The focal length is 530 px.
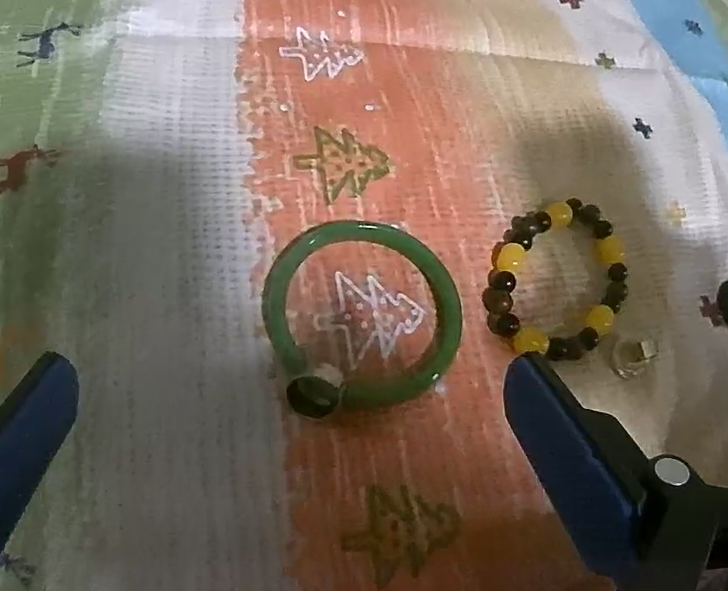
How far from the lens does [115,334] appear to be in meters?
0.172

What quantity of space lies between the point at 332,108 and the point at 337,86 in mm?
15

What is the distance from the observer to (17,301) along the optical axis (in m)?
0.166

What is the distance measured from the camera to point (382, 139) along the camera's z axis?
0.765 feet

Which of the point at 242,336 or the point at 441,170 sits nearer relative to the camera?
the point at 242,336

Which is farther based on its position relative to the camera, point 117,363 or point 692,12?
point 692,12

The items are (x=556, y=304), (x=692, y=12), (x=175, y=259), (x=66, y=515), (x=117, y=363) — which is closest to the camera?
(x=66, y=515)

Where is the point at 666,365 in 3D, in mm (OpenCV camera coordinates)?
(144, 38, 223)

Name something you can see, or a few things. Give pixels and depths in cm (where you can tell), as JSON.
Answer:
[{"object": "green bangle", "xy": [361, 318]}, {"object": "striped cloth", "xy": [143, 179], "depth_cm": 19.7}]

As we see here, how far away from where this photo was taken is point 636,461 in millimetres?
77

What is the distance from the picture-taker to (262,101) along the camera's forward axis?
226 mm

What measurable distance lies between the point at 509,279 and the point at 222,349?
0.117m

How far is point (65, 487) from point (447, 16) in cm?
30.4

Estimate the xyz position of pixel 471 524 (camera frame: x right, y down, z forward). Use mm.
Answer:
(41, 84, 178)

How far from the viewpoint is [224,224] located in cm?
19.9

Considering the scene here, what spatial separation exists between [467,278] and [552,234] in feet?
0.174

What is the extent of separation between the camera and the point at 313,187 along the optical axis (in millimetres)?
215

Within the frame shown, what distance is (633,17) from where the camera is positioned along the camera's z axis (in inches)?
13.15
